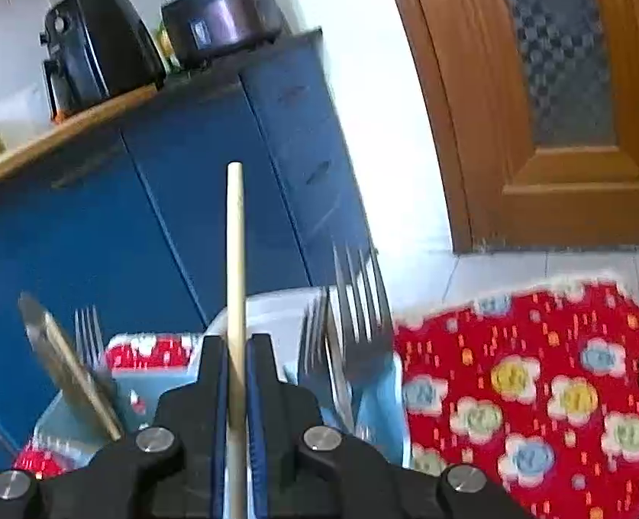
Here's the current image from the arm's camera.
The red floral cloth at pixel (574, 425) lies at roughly 27.8 centimeters from the camera.
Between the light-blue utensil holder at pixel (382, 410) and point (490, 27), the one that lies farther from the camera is point (490, 27).
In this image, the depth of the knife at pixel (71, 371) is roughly 24.3 centimeters.
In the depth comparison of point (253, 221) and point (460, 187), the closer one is point (253, 221).
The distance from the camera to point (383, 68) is 127.6 centimeters.
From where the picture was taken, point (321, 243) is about 135.0 centimeters away.
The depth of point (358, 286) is 19.8 centimeters.
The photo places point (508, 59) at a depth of 110.5 centimeters.
